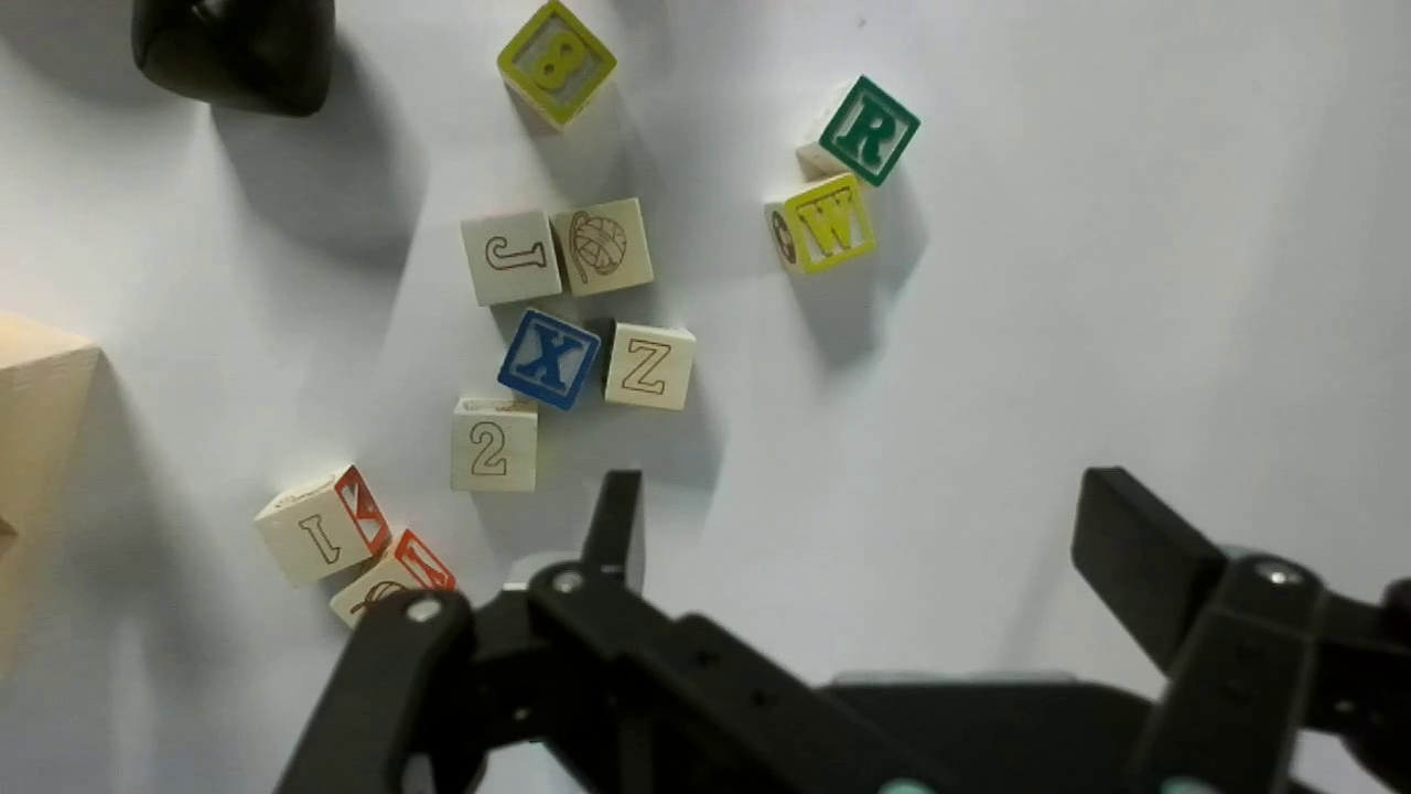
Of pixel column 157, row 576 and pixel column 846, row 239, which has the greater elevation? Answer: pixel column 846, row 239
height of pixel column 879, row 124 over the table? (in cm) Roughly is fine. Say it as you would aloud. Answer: three centimetres
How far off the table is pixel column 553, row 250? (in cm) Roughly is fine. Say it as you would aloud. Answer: three centimetres
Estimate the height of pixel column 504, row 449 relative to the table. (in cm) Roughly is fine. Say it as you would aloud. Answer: three centimetres
